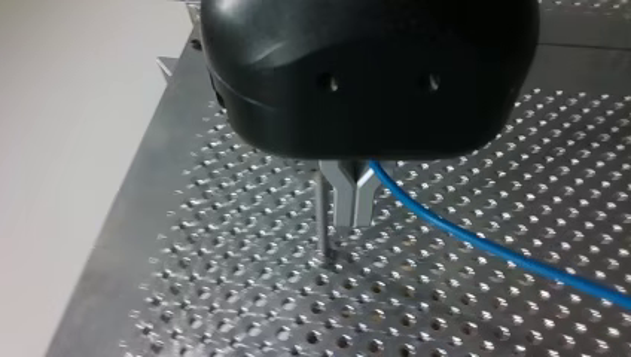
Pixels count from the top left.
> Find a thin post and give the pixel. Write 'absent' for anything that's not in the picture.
<320, 216>
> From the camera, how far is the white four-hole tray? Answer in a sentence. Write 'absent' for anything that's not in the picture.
absent
